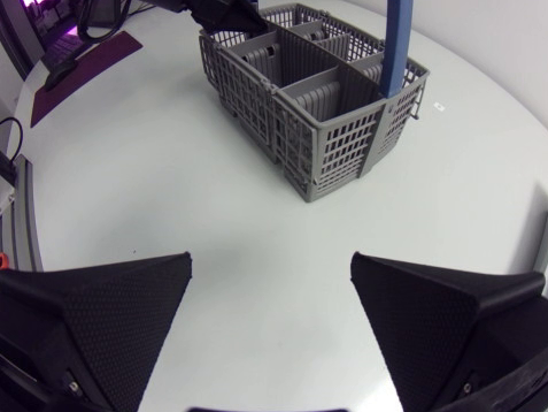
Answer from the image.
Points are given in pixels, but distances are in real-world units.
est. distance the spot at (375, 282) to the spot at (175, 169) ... 277 mm
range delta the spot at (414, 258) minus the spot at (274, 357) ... 31 mm
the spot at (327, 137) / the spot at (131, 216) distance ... 235 mm
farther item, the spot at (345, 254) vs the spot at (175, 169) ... The spot at (175, 169)
